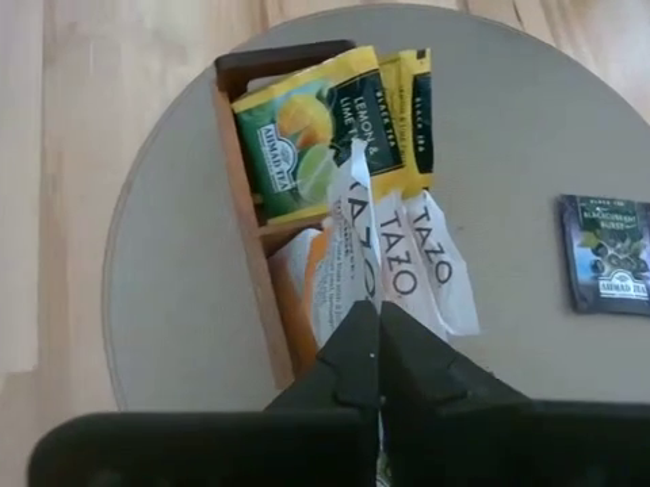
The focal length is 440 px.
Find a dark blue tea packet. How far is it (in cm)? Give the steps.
Pixel: (610, 229)
Opposite edges: (606, 198), (623, 313)
Size in pixels = √((623 − 606)² + (313 − 198)²) = 116 px
Real size ≈ 7.5 cm
Distance = focal length × real size / size in pixels = 440 × 7.5 / 116 = 28.4 cm
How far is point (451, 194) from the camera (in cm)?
27.2
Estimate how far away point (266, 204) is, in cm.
20.9
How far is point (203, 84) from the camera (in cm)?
27.0
